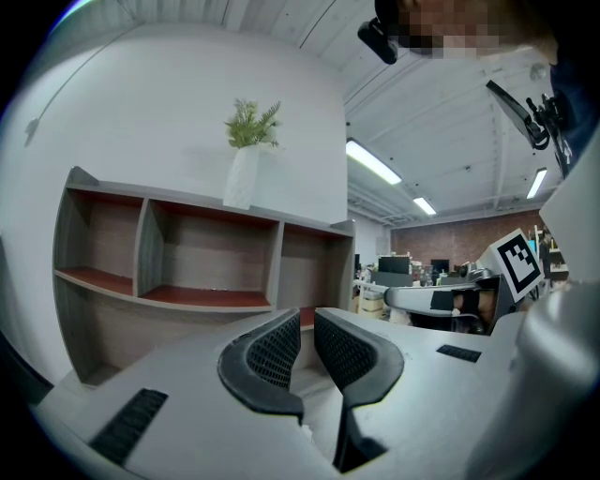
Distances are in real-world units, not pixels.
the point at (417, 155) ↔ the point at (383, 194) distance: 1.47 m.
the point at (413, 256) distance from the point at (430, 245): 0.64 m.
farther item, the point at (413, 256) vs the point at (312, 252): The point at (413, 256).
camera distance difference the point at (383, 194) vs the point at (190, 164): 2.77 m.
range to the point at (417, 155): 1.66 m.
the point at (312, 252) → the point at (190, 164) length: 0.50 m.
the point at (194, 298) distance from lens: 0.26 m.
